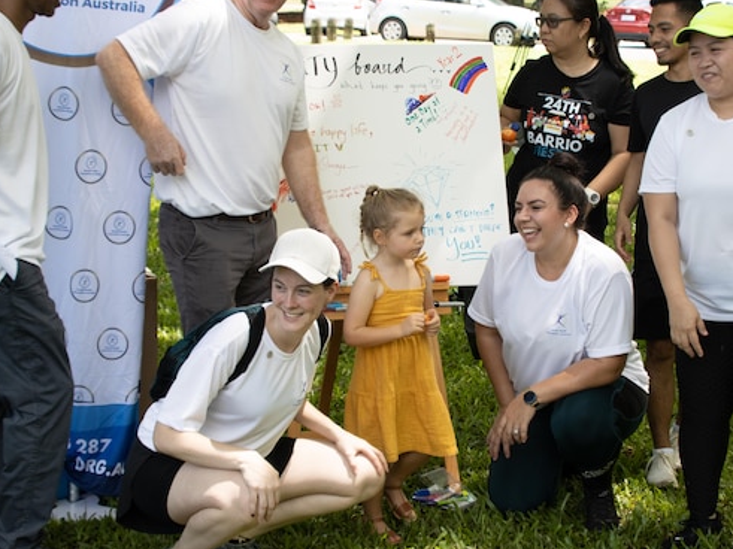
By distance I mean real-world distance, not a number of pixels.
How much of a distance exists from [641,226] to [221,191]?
1.79 m

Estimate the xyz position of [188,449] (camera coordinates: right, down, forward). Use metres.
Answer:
(-0.52, 0.51, 3.48)

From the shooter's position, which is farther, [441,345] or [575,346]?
[441,345]

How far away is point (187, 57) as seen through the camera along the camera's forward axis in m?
4.07

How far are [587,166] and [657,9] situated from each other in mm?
756

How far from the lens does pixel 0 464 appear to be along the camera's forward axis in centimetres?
383

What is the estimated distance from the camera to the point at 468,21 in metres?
27.1

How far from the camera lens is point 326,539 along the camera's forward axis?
425cm

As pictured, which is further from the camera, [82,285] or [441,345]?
[441,345]

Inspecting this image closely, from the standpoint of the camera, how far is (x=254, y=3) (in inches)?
163

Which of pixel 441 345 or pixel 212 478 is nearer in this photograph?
pixel 212 478

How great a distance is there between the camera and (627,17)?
26.9 m

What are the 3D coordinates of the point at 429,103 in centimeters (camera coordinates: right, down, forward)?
(28, -77, 521)

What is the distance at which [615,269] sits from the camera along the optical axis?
4.18 m

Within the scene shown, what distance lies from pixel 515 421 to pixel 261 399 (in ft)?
3.41

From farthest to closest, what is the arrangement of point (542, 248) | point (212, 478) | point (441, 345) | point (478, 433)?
point (441, 345) > point (478, 433) > point (542, 248) > point (212, 478)

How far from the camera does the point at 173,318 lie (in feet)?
22.5

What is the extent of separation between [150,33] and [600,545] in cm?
239

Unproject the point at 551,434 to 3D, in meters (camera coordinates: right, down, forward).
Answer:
(0.69, 0.60, 4.34)

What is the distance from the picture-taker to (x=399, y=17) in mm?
27191

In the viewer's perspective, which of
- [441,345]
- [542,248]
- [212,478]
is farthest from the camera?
[441,345]

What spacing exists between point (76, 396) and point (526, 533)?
176 centimetres

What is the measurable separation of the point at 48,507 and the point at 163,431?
56 cm
